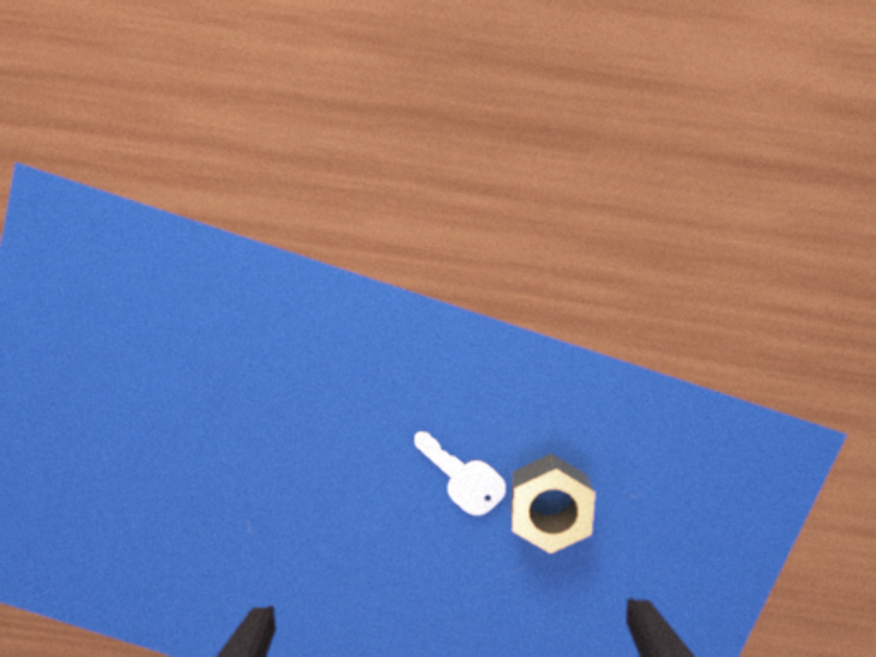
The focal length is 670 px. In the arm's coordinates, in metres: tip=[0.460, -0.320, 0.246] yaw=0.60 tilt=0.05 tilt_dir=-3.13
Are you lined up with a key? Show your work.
Key: pixel (466, 478)
Going straight down, the gripper lands at: (462, 376)
Gap right in the image ≈ 0.002 m
Gap up in the image ≈ -0.044 m
Image right, in the arm's axes = (cos(yaw), sin(yaw)) = (cos(0.60), sin(0.60)) = (0.825, 0.565)
Image up, in the arm's axes = (-sin(yaw), cos(yaw)) = (-0.565, 0.825)
Move = gap right * image right + gap up * image up = 0.002 * (0.825, 0.565) + (-0.044) * (-0.565, 0.825) = (0.027, -0.035) m
New position = tip + move = (0.460, -0.320) + (0.027, -0.035) = (0.487, -0.355) m
Length of the move = sqrt(0.027^2 + (-0.035)^2) = 0.044 m
Lined up (within 0.02 m)? 0.044 >= 0.02, so no
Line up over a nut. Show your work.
Nut: pixel (560, 522)
Going straight down, the gripper lands at: (462, 376)
Gap right in the image ≈ 0.040 m
Gap up in the image ≈ -0.062 m
Image right, in the arm's axes = (cos(yaw), sin(yaw)) = (cos(0.60), sin(0.60)) = (0.825, 0.565)
Image up, in the arm's axes = (-sin(yaw), cos(yaw)) = (-0.565, 0.825)
Move = gap right * image right + gap up * image up = 0.040 * (0.825, 0.565) + (-0.062) * (-0.565, 0.825) = (0.068, -0.029) m
New position = tip + move = (0.460, -0.320) + (0.068, -0.029) = (0.528, -0.349) m
Length of the move = sqrt(0.068^2 + (-0.029)^2) = 0.074 m
Lined up to begin with (within 0.02 m)? 0.074 >= 0.02, so no
